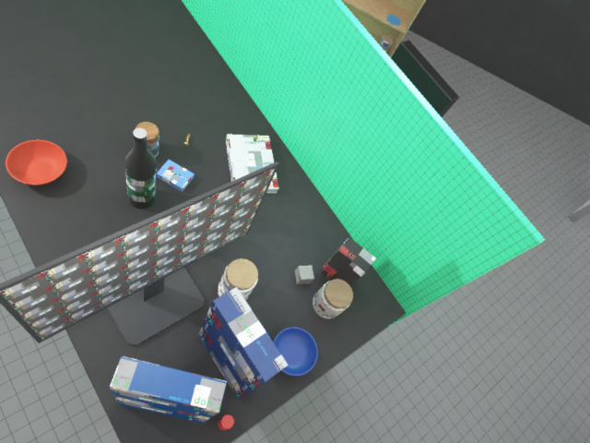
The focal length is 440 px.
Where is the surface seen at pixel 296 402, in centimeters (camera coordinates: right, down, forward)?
(0.6, 78.9, 189.8)

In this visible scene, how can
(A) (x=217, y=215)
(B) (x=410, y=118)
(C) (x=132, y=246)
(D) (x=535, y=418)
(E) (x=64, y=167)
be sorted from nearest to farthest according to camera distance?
(C) (x=132, y=246)
(A) (x=217, y=215)
(B) (x=410, y=118)
(E) (x=64, y=167)
(D) (x=535, y=418)

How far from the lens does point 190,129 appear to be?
1.439 m

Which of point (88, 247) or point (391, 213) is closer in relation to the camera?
point (88, 247)

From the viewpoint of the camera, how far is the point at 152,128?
1.278 m

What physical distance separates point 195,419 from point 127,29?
1.324m

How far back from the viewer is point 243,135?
1457mm

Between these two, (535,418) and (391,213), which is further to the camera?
(535,418)

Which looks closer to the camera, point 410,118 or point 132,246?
point 132,246

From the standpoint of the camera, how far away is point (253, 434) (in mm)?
1791

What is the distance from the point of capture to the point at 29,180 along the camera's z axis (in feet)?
3.931

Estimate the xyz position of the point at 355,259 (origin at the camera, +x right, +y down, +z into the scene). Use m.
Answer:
(0.166, 0.105, 1.201)

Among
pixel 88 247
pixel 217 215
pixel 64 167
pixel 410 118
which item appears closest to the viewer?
pixel 88 247

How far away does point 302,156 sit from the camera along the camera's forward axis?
57.77 inches

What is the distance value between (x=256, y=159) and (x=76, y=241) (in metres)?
0.586

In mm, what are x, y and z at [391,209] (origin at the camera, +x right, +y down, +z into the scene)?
(269, -35, 1218)

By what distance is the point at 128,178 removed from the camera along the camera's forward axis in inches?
44.96

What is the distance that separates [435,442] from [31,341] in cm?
178.5

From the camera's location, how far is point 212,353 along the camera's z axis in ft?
3.609

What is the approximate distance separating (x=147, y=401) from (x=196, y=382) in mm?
128

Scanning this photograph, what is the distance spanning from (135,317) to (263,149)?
26.24 inches

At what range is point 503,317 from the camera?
2.427 m

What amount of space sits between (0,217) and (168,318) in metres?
1.257
